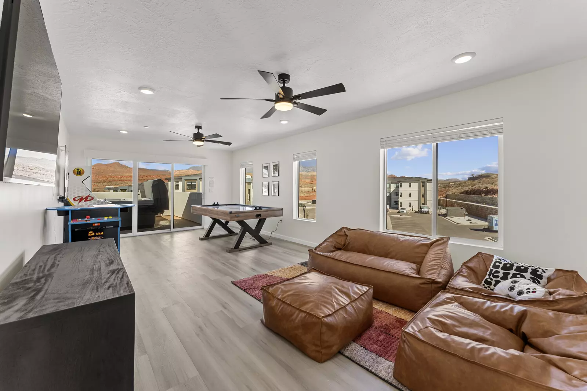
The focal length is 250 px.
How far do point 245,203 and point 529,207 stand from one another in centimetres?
638

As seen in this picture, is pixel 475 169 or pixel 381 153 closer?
pixel 475 169

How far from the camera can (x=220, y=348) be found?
1892mm

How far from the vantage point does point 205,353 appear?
1.83 meters

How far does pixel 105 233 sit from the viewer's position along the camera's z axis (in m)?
3.76

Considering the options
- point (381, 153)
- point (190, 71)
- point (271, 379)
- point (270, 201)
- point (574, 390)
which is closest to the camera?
point (574, 390)

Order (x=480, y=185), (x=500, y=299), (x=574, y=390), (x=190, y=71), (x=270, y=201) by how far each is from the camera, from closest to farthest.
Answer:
1. (x=574, y=390)
2. (x=500, y=299)
3. (x=190, y=71)
4. (x=480, y=185)
5. (x=270, y=201)

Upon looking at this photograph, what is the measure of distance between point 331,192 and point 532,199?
112 inches

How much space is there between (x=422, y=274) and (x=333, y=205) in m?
2.44

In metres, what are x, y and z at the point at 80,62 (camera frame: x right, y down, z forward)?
(-2.08, -1.31, 2.42)

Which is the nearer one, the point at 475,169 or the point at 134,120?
the point at 475,169

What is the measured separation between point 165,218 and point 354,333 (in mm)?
6396

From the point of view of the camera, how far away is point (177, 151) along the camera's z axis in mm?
6906

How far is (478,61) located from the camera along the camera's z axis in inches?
95.5

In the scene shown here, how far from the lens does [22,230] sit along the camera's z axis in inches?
65.1

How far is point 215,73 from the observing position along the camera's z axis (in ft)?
8.74

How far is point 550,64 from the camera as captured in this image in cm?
252

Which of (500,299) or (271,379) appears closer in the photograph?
(271,379)

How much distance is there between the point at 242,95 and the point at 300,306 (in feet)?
8.74

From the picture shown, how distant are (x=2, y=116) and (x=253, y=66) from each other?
201 cm

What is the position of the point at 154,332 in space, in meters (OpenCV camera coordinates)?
(-1.17, 1.15, 2.07)

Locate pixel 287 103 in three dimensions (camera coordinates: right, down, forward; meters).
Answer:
(-0.06, -0.99, 2.65)

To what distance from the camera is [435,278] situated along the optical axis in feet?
7.71
